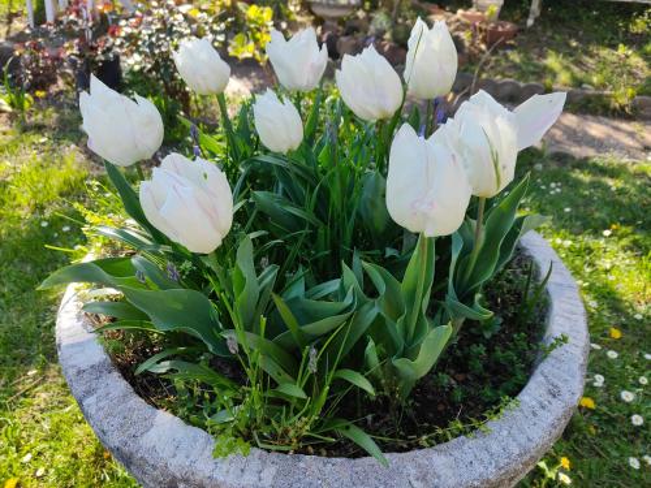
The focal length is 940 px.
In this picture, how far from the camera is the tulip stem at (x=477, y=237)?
86.0 centimeters, roughly.
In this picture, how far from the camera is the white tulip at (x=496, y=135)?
74.7 centimeters, roughly.
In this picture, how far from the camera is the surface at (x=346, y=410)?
93.3 centimeters, roughly.
